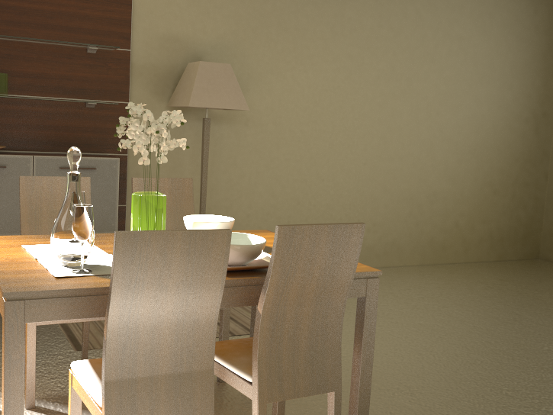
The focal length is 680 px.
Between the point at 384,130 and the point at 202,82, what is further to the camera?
the point at 384,130

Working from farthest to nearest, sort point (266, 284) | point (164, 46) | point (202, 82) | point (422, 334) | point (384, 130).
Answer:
1. point (384, 130)
2. point (164, 46)
3. point (202, 82)
4. point (422, 334)
5. point (266, 284)

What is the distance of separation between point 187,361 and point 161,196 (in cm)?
77

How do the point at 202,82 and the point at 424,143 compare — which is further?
the point at 424,143

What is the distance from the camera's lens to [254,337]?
2311 mm

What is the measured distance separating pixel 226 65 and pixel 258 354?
3307 mm

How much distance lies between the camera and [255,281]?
2.42 m

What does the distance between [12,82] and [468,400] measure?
371 cm

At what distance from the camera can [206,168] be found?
533cm

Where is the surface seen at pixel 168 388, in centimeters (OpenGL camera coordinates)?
(-34, -56, -209)

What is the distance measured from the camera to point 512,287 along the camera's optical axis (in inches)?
244

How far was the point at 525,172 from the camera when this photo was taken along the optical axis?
7.46 meters

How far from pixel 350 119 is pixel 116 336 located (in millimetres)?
4628

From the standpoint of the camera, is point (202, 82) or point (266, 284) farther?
point (202, 82)

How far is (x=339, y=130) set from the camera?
6.26m

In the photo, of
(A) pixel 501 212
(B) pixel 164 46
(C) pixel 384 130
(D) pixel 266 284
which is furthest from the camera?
(A) pixel 501 212

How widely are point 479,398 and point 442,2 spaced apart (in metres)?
4.33

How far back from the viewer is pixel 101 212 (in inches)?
194

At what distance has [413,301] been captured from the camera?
5445mm

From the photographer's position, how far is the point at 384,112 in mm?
6475

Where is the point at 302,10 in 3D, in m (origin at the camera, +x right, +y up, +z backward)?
(0.22, 1.72, -5.92)

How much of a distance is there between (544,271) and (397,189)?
1797 millimetres

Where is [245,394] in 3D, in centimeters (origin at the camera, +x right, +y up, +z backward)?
(-11, -65, -237)
